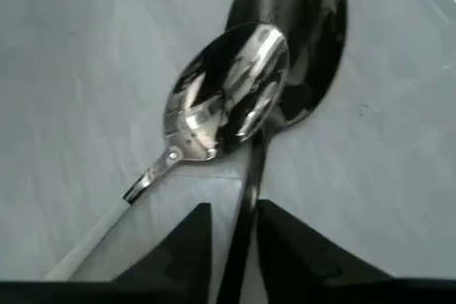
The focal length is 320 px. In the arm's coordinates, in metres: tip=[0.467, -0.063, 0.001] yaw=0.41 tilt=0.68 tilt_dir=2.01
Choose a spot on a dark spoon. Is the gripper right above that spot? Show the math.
Dark spoon: at (297, 42)
Going straight down, the gripper lands at: (233, 217)
Offset right in the image ≈ 0.020 m
Offset up in the image ≈ 0.051 m
Image right, in the arm's axes = (cos(yaw), sin(yaw)) = (cos(0.41), sin(0.41)) = (0.917, 0.399)
Image up, in the arm's axes = (-sin(yaw), cos(yaw)) = (-0.399, 0.917)
Move = offset right · image right + offset up · image up = 0.020 · (0.917, 0.399) + 0.051 · (-0.399, 0.917) = (-0.002, 0.055) m
Target = tip + move = (0.467, -0.063) + (-0.002, 0.055) = (0.465, -0.008) m
Distance to move = √((-0.002)² + 0.055²) = 0.055 m
Lined up (within 0.02 m)? 0.055 ≥ 0.02, so no
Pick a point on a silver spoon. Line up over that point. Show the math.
Silver spoon: at (227, 81)
Going straight down, the gripper lands at: (233, 217)
Offset right in the image ≈ -0.002 m
Offset up in the image ≈ 0.038 m
Image right, in the arm's axes = (cos(yaw), sin(yaw)) = (cos(0.41), sin(0.41)) = (0.917, 0.399)
Image up, in the arm's axes = (-sin(yaw), cos(yaw)) = (-0.399, 0.917)
Move = offset right · image right + offset up · image up = -0.002 · (0.917, 0.399) + 0.038 · (-0.399, 0.917) = (-0.017, 0.034) m
Target = tip + move = (0.467, -0.063) + (-0.017, 0.034) = (0.450, -0.029) m
Distance to move = √((-0.017)² + 0.034²) = 0.038 m
Already lined up (within 0.02 m)? 0.038 ≥ 0.02, so no
